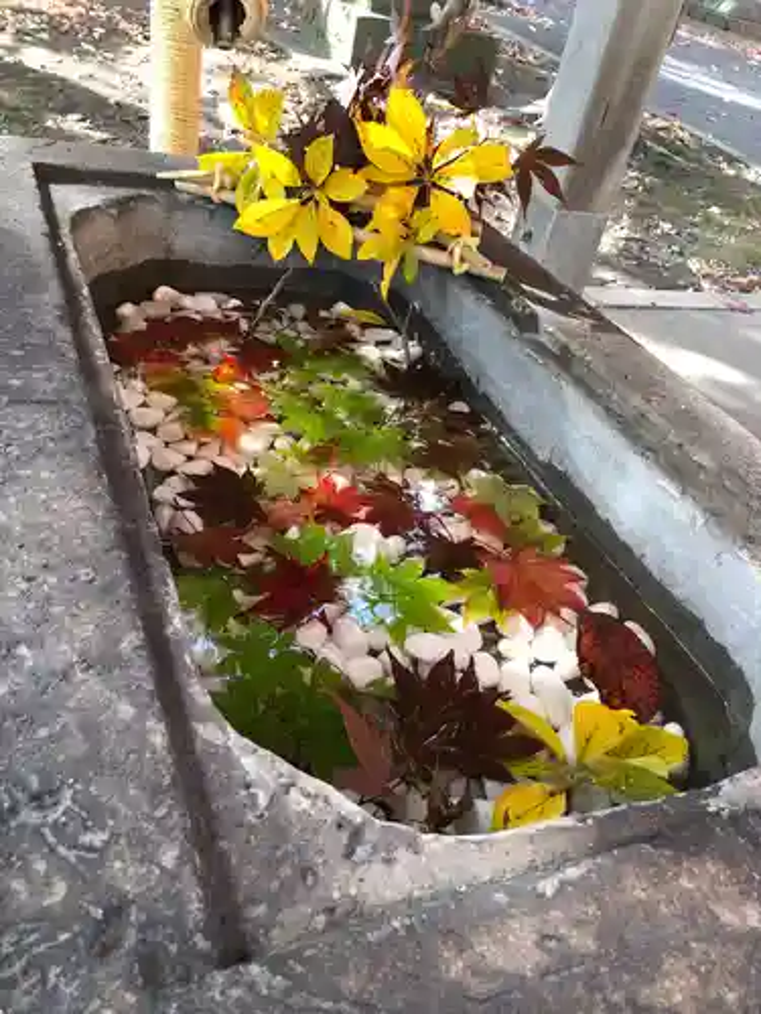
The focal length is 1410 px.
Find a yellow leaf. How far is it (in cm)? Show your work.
Position in the image: (652, 749)
Edges: (613, 747), (686, 753)
Size in the image = sqrt((686 - 613)^2 + (753 - 747)^2) = 73 px
True size: about 5.1 cm
Distance = focal length * true size / size in the image = 1410 * 5.1 / 73 = 98.5 cm
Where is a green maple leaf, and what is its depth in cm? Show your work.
Position in the image: (283, 698)
Edges: (230, 633), (337, 767)
Size in the image = sqrt((337 - 230)^2 + (767 - 633)^2) = 171 px
True size: about 12.0 cm
Distance = focal length * true size / size in the image = 1410 * 12.0 / 171 = 98.9 cm
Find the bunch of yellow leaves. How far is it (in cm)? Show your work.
Position in the image: (587, 763)
Edges: (496, 802), (684, 739)
Size in the image = sqrt((684 - 496)^2 + (802 - 739)^2) = 198 px
True size: about 13.6 cm
Distance = focal length * true size / size in the image = 1410 * 13.6 / 198 = 96.8 cm
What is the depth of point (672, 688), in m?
1.102
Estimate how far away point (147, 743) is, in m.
0.782
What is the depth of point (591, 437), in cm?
122.5
